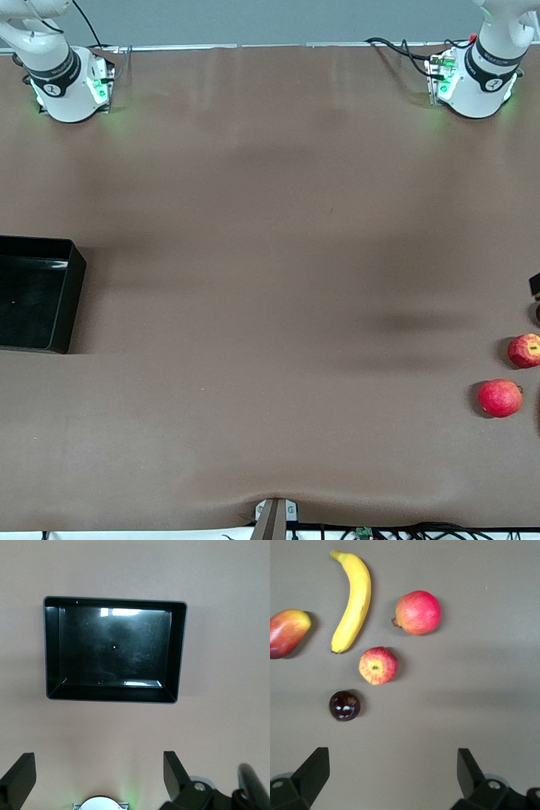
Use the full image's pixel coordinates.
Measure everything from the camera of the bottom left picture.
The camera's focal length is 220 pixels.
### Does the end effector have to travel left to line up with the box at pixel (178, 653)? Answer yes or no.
No.

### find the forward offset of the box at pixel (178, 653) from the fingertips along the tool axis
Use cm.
38.2

